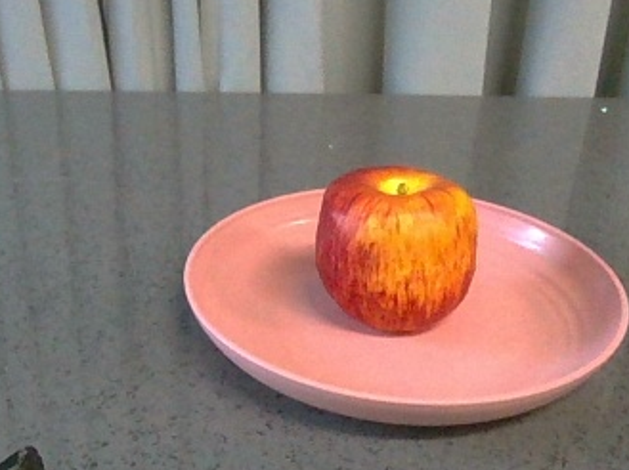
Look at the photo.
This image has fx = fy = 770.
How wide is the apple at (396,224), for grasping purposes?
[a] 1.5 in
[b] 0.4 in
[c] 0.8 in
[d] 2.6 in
d
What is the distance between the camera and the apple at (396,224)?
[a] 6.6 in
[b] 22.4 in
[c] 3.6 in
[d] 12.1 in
d
